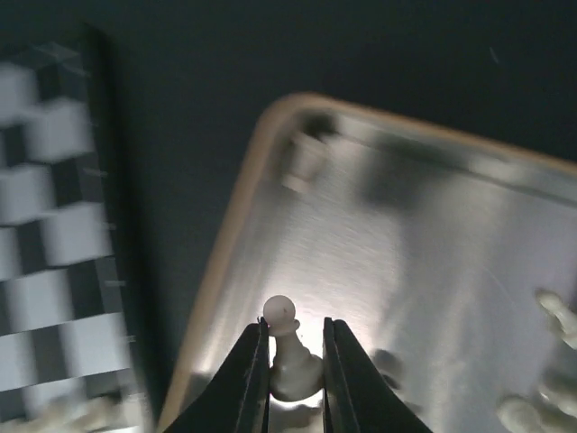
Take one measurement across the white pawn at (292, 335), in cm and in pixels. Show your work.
Actual size ≈ 2.5 cm
Edges: (289, 298), (298, 400)
Size in the image = √((298 − 289)² + (400 − 298)²) = 102 px
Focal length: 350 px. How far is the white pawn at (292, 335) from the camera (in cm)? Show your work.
Depth = focal length × actual size / size in the image = 350 × 2.5 / 102 = 8.6 cm
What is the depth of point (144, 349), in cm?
19.5
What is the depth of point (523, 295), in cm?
16.9
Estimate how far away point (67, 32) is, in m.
0.229
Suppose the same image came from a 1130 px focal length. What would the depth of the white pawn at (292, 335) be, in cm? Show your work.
Depth = focal length × actual size / size in the image = 1130 × 2.5 / 102 = 27.7 cm
